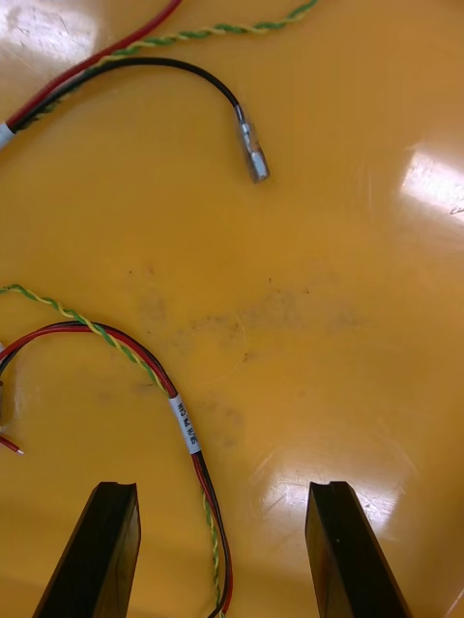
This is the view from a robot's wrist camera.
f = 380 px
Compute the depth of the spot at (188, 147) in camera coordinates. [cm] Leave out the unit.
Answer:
11.6
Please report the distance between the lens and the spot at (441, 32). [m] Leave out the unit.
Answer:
0.108
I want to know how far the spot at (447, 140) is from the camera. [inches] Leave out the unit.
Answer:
4.6
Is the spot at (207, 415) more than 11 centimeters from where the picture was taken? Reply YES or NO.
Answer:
YES
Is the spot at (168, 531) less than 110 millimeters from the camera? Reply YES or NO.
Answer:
NO
